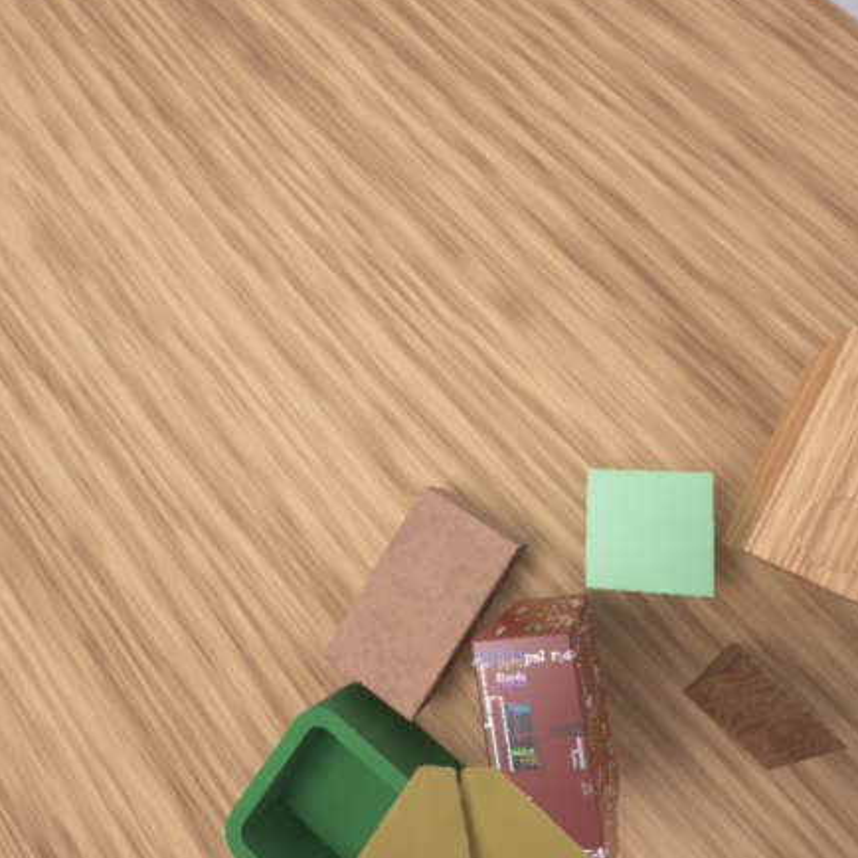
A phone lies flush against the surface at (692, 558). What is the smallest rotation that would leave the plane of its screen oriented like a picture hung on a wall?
about 90 degrees

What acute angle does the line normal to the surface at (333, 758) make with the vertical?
about 0 degrees

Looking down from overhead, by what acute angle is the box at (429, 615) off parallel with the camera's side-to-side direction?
about 58 degrees

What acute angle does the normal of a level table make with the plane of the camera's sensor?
about 75 degrees

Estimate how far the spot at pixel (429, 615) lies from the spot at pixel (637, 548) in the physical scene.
about 9 cm

